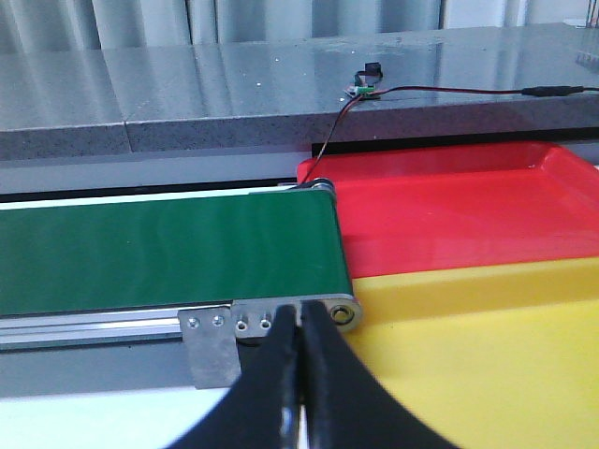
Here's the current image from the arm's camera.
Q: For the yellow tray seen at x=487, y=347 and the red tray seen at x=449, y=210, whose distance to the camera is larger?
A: The red tray is further.
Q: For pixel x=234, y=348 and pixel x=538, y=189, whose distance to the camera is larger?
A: Pixel x=538, y=189 is further.
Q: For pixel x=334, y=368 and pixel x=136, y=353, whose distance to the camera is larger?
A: Pixel x=136, y=353 is further.
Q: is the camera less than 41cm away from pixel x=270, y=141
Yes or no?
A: No
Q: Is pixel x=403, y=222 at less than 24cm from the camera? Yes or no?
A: No
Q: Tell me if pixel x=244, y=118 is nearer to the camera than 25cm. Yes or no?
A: No
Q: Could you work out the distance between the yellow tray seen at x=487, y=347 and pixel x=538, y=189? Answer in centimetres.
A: Around 28.3cm.
